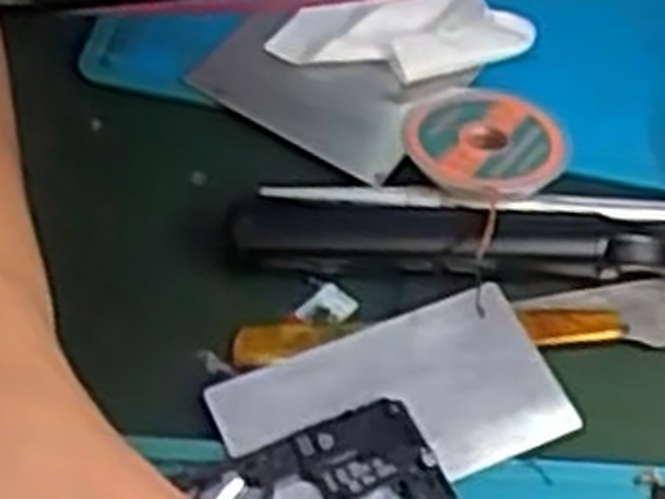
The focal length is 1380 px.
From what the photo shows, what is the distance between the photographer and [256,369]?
1.121 ft

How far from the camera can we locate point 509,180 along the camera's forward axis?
0.358 m

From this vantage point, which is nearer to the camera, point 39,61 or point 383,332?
point 383,332

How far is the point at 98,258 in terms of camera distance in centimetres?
36.1

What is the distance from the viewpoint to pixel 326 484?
12.54 inches

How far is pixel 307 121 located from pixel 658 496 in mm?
141

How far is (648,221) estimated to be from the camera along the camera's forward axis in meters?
0.362

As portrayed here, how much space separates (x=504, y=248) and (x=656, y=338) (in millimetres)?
45

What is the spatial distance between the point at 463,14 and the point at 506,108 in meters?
0.033

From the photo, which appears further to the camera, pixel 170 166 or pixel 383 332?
pixel 170 166

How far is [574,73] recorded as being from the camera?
0.404 m

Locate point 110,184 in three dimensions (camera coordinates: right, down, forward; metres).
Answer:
(-0.060, -0.018, 0.376)

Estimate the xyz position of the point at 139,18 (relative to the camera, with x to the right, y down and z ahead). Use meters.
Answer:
(-0.055, -0.066, 0.395)

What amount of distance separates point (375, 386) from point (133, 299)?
6.7cm

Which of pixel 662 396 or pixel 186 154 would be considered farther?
pixel 186 154

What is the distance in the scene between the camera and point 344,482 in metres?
0.318

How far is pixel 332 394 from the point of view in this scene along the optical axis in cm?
33.4

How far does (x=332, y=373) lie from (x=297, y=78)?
10.1cm

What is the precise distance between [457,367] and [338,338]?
0.100 feet

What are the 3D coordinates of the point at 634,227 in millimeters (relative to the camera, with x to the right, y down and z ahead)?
(79, -6, 359)

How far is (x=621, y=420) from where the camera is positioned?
13.25 inches
